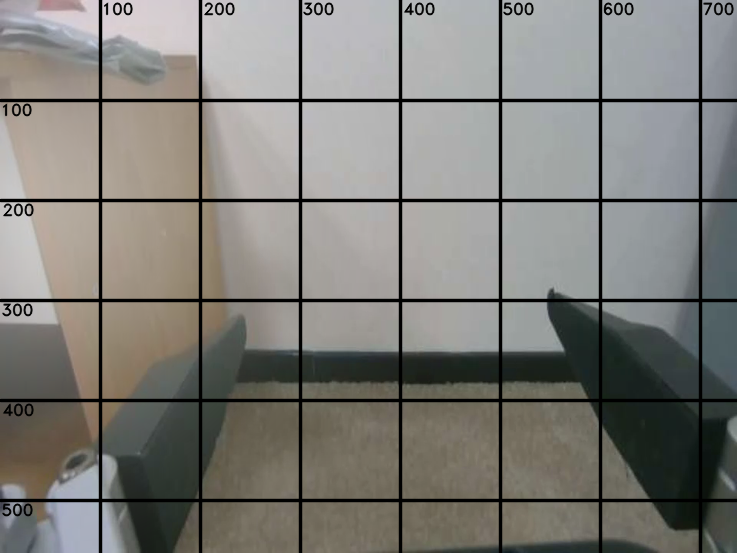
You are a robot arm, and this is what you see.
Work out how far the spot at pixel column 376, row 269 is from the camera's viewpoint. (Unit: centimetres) ~65.4 centimetres
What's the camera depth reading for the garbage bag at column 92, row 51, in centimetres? ~27.3 centimetres
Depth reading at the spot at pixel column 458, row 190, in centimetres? ~61.1 centimetres
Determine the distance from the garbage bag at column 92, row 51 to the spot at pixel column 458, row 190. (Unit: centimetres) ~48.9 centimetres
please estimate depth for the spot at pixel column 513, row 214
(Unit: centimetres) ~62.2 centimetres
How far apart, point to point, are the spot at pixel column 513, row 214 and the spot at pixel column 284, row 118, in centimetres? ~39.2 centimetres
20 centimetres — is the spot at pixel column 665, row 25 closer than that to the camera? No
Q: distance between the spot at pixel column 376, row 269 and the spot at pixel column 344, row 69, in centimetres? ~24.9 centimetres
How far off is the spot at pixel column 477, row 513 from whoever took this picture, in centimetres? ~52.4 centimetres
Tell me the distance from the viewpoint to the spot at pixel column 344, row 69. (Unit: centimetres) ~55.8 centimetres
